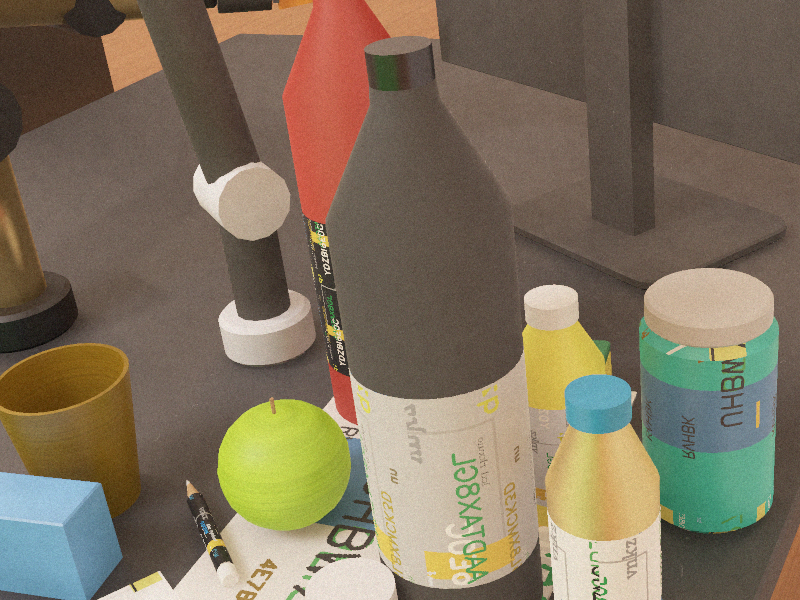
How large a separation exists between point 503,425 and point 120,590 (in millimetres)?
272

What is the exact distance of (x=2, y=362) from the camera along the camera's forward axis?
0.964 metres

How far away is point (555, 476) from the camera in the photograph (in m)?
0.537

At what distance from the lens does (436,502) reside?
1.854ft

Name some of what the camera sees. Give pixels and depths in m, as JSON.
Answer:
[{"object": "pen", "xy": [212, 538], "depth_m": 0.697}, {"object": "bottle", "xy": [603, 499], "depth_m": 0.521}]

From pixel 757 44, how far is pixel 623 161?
0.168 m

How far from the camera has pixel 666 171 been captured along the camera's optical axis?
115.9 cm

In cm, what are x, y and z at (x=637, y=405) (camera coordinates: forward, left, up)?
(79.4, -16.4, -7.3)

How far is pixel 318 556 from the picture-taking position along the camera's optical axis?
68.7 cm

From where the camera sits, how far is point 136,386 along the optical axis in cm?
90.1

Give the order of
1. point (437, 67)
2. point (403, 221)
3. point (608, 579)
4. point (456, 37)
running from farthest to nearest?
point (437, 67)
point (456, 37)
point (608, 579)
point (403, 221)

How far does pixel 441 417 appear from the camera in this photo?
0.542 meters

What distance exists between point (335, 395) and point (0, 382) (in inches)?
8.91

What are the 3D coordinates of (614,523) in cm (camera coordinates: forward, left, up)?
(52.4, -9.8, -10.2)

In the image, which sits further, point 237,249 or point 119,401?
point 237,249

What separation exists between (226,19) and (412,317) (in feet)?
15.947

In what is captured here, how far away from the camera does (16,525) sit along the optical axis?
0.664 meters

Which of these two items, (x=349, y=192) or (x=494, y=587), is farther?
(x=494, y=587)
